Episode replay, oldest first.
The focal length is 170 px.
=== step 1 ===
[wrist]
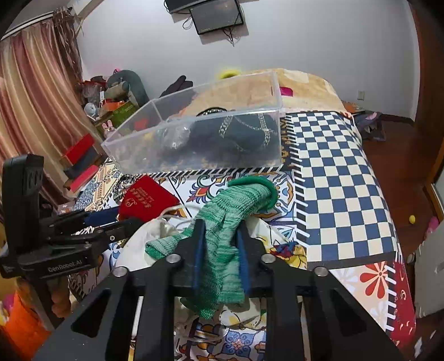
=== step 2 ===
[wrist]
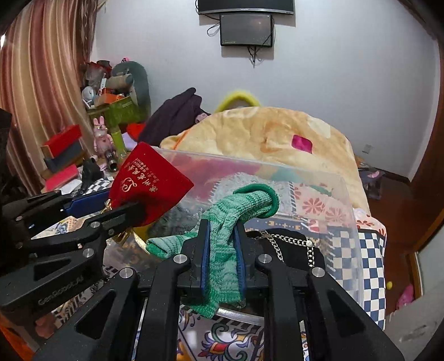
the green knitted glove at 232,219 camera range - 114 mm
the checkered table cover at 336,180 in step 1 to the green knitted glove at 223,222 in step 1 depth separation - 39 mm
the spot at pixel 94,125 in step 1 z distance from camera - 1411 mm
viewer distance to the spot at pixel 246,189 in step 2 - 138 mm
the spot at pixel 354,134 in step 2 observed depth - 1214 mm
